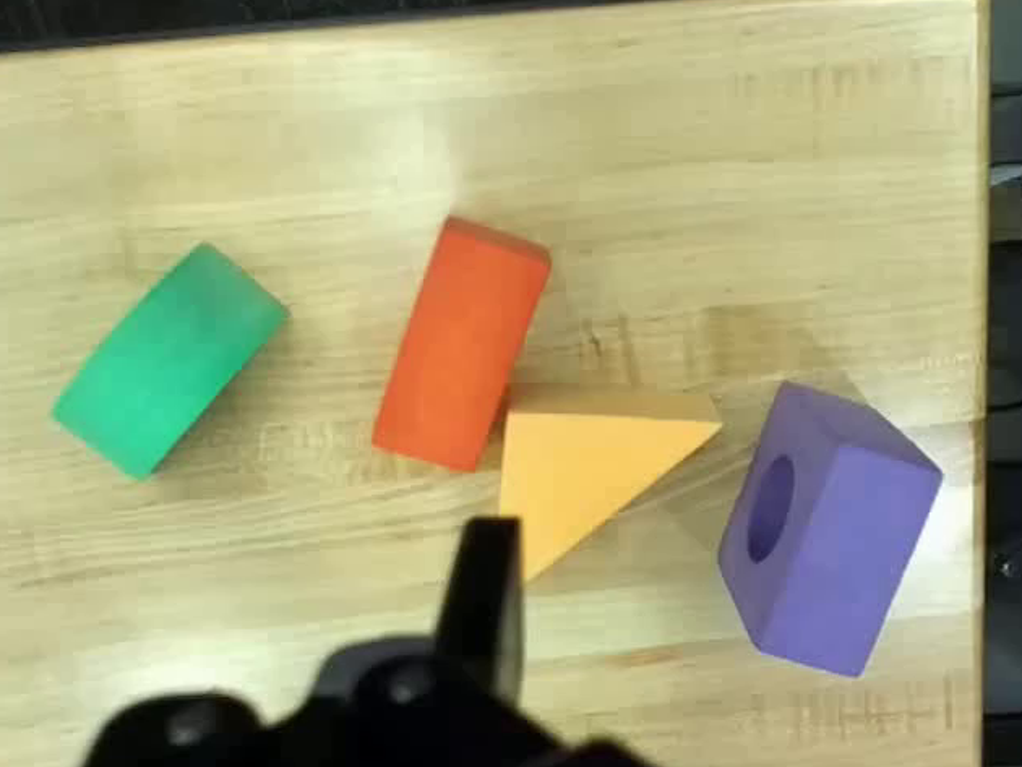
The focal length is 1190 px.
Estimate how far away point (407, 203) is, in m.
0.410
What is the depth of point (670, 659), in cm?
47.0
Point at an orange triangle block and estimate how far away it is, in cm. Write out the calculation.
Position in the image: (591, 445)
Edges: (536, 387), (629, 503)
Span in pixels = √((629 − 536)² + (503 − 387)²) = 149 px
Actual span ≈ 5.3 cm
Depth = focal length × actual span / span in pixels = 1190 × 5.3 / 149 = 42.3 cm
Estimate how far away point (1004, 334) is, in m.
1.050
